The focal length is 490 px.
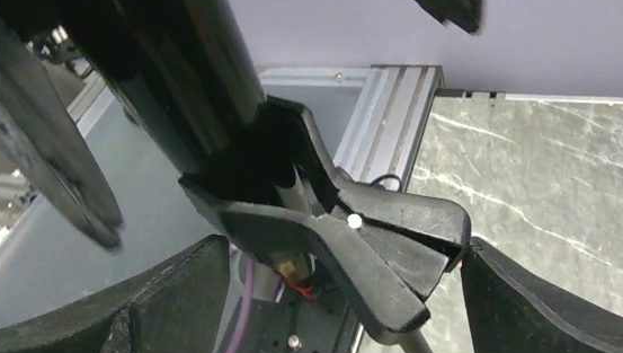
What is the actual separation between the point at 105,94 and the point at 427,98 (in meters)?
0.536

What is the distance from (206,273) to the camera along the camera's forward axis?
132 millimetres

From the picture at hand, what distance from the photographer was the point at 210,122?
0.134 metres

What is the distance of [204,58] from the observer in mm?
125

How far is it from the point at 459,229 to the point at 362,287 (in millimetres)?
31

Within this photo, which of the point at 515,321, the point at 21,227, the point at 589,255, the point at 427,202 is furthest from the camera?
the point at 21,227

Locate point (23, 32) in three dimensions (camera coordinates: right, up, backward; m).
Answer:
(-0.073, 0.037, -0.132)

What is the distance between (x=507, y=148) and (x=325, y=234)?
440mm

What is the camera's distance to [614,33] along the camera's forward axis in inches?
19.19

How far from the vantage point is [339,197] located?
0.459ft

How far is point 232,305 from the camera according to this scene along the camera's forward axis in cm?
50.0

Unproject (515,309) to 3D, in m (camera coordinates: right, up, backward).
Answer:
(0.040, -0.026, -0.092)

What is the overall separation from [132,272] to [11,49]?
20.02 inches

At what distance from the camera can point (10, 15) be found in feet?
0.424

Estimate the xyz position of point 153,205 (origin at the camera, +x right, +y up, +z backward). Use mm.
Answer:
(-195, -37, -631)

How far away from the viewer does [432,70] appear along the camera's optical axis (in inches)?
24.52

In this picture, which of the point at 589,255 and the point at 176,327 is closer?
the point at 176,327

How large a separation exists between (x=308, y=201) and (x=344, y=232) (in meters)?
0.031

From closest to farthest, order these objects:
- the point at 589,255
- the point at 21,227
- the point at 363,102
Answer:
the point at 589,255 < the point at 363,102 < the point at 21,227

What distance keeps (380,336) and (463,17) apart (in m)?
0.082

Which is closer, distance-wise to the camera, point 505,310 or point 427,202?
point 505,310

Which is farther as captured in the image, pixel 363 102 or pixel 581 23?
pixel 363 102

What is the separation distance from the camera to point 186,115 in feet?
0.429
